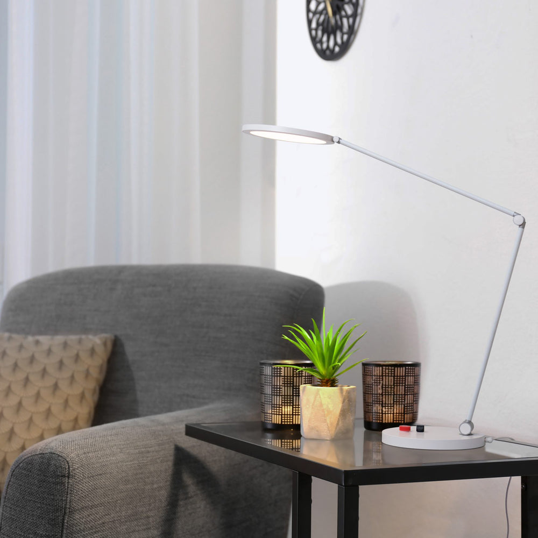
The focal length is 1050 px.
The black perforated candle holder seen at (282, 393) lies at roughly 5.9 feet from the camera.
The camera is separated from the faceted pot by 5.5 feet.
In camera coordinates, the white desk lamp has a depth of 5.5 feet.
Relative to the camera, the potted succulent plant sits at a depth of 5.5 feet.
